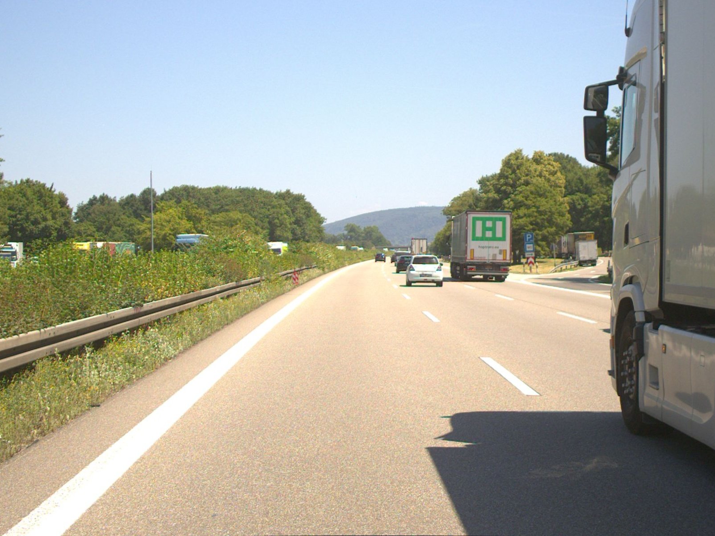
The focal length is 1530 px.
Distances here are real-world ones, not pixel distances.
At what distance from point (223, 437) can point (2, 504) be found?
3.61 meters

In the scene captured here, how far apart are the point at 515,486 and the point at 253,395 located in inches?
262

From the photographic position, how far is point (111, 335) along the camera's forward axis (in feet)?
62.4

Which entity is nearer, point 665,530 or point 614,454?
point 665,530

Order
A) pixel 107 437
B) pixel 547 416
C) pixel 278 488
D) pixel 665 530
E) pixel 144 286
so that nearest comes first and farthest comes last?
pixel 665 530, pixel 278 488, pixel 107 437, pixel 547 416, pixel 144 286

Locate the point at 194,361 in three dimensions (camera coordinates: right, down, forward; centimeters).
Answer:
(-224, 128, 2109)

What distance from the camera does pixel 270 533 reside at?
833 centimetres

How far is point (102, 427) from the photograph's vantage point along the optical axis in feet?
43.3

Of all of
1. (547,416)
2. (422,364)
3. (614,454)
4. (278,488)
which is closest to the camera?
(278,488)

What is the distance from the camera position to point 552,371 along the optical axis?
65.3ft

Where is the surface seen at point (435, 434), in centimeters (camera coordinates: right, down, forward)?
(66, 139, 1285)

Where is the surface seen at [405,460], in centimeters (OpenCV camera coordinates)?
(35, 141, 1130)

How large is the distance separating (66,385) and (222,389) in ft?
8.79

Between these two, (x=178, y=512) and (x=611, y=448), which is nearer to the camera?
(x=178, y=512)

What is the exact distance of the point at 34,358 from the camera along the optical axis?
48.0 ft

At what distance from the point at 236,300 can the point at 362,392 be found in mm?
18262

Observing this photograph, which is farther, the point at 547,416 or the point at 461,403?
the point at 461,403

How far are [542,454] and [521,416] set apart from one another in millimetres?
2629

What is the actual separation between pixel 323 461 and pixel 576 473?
1.84 meters

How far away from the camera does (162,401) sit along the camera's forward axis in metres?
15.4

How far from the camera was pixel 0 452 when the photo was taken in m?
11.2

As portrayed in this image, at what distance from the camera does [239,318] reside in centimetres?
3227

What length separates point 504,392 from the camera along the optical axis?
16681 mm
